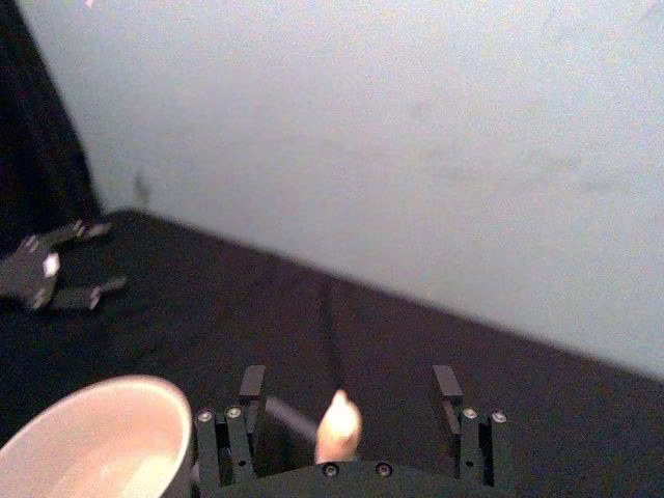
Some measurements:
The distance between the lens and the spot at 23,259 is 36.6 cm.
When the spot at 293,19 and the spot at 576,104 are compared by distance to the camera, the closer is the spot at 576,104.
Measured from the camera, the spot at 342,38 is 40.1 cm away.
The estimated depth of the spot at 291,293 from the camera is 52.0 cm.
From the viewpoint of this photo, the spot at 453,331 is 42.7 cm away.
In this image, the depth of the spot at 546,473 is roughly 29.7 cm.
